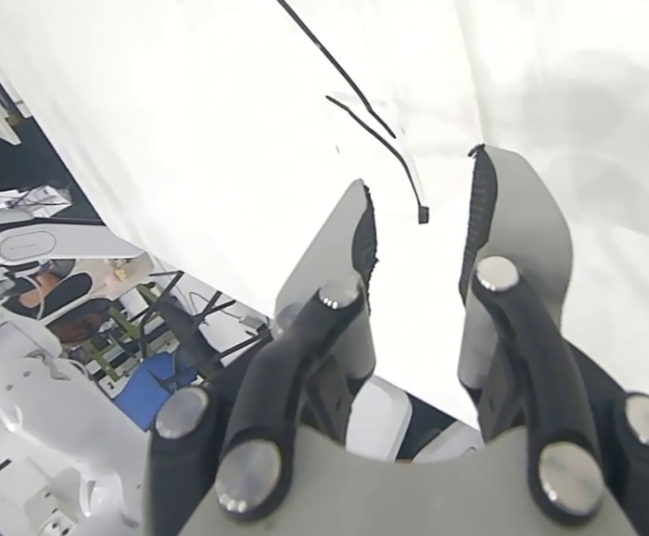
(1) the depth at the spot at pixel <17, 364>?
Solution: 633 millimetres
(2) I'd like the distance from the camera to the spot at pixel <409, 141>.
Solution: 174 millimetres
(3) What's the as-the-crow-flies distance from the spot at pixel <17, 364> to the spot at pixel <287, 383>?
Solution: 662 millimetres
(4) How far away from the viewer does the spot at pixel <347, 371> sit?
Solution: 89 millimetres
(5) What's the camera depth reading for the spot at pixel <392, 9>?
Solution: 139 millimetres
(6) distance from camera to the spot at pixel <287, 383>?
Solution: 78 millimetres
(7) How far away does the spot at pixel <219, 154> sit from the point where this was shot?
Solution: 319 millimetres
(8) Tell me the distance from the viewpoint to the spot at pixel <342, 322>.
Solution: 86 millimetres
